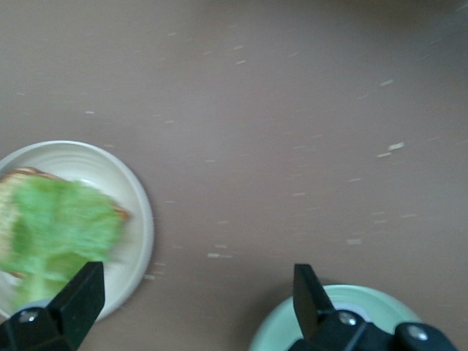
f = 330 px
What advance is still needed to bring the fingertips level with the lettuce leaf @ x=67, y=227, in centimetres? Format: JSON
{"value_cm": 17.9}
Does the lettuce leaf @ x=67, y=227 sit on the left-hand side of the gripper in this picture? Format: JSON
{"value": true}
